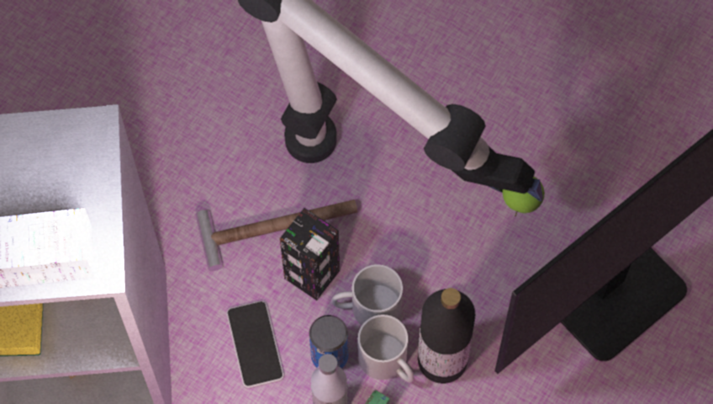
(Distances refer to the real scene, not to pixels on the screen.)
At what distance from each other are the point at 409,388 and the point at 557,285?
44.5 cm

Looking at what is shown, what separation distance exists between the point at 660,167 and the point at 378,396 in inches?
27.57

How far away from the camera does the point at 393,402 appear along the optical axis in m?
2.958

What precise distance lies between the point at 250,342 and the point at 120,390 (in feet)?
0.789

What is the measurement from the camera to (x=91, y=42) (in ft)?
10.660

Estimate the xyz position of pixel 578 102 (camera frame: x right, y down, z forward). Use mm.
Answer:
(415, -186, 3194)

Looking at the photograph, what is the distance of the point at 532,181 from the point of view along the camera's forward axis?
111.69 inches

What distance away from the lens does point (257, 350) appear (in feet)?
9.807

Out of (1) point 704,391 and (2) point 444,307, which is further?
(1) point 704,391

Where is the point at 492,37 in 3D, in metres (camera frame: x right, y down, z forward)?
(0.259, -0.313, 3.250)

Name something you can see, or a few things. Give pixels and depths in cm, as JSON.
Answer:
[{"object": "can", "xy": [329, 339], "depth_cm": 287.7}, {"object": "box", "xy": [310, 253], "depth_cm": 286.7}]

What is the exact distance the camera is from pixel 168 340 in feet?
9.815

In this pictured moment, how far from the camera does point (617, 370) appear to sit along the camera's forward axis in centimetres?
298.0

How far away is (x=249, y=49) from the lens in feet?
10.636

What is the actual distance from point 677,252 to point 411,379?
0.551 meters

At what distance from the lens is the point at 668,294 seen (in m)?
3.027

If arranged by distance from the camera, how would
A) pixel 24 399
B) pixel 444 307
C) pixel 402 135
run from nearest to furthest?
pixel 444 307
pixel 24 399
pixel 402 135
